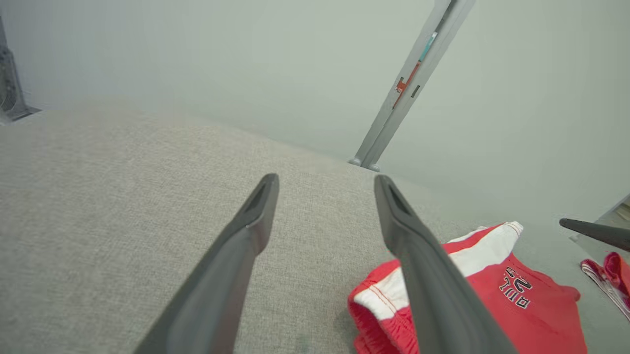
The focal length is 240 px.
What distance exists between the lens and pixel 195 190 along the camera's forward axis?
0.239 m

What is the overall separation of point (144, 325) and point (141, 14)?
2.187 ft

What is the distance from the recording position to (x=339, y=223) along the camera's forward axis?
26.9 cm

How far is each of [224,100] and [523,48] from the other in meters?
0.773

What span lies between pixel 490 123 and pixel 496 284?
0.577 m

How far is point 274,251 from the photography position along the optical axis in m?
0.212

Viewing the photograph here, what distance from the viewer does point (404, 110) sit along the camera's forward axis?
0.662 metres

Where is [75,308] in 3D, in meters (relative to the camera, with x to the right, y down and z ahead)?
(-0.144, 0.085, 0.135)

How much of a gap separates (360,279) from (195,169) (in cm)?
20.5

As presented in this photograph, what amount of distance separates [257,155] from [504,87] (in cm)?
68.5

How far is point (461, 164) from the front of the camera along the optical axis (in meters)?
0.756

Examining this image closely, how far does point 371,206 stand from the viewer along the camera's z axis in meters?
0.320

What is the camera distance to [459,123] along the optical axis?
26.82 inches

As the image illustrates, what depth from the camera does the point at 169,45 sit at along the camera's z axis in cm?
56.9

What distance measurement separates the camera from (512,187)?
0.803m

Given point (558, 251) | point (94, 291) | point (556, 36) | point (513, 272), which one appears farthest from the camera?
point (556, 36)

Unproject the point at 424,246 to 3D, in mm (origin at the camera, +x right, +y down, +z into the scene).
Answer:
(32, 23, 69)

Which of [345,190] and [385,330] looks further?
[345,190]

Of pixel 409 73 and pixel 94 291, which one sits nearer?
pixel 94 291

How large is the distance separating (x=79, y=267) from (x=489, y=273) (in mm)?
383

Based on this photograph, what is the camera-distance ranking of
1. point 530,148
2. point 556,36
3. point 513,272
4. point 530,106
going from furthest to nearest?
point 530,148 → point 530,106 → point 556,36 → point 513,272

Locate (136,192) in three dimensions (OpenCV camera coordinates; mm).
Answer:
(-163, 22, 214)

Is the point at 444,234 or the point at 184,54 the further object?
the point at 184,54
